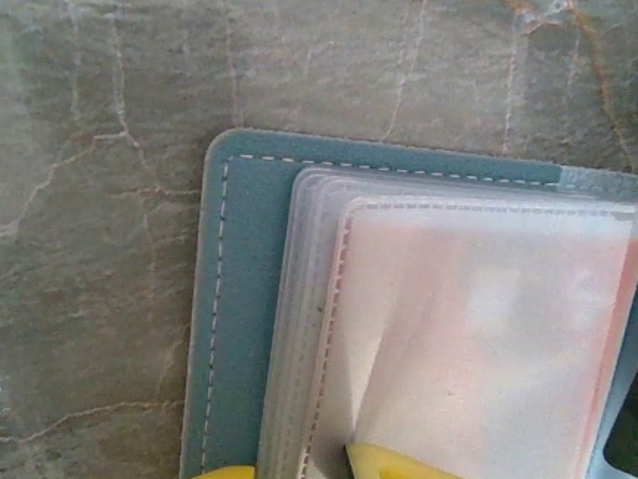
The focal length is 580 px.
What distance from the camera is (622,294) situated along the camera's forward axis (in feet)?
0.315

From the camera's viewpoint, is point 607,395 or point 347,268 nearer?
point 347,268

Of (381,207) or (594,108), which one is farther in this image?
(594,108)

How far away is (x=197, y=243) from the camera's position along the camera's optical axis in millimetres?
88

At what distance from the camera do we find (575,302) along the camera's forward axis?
9.3 cm

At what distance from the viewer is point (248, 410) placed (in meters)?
0.097

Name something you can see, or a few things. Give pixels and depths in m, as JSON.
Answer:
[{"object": "open teal soft card holder", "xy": [232, 290], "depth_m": 0.091}]

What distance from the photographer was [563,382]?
0.323ft

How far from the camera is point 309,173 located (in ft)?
0.289

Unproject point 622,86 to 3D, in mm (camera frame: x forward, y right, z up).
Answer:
(103, 52, 26)

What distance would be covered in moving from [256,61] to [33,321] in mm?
51

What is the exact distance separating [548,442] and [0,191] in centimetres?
9.7

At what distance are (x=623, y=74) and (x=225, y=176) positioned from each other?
0.071 metres

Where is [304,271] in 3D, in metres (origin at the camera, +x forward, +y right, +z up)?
(0.081, -0.002, -0.004)

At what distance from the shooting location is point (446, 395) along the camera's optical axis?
0.297 feet

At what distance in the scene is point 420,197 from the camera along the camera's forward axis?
0.261 feet

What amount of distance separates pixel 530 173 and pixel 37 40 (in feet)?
0.260
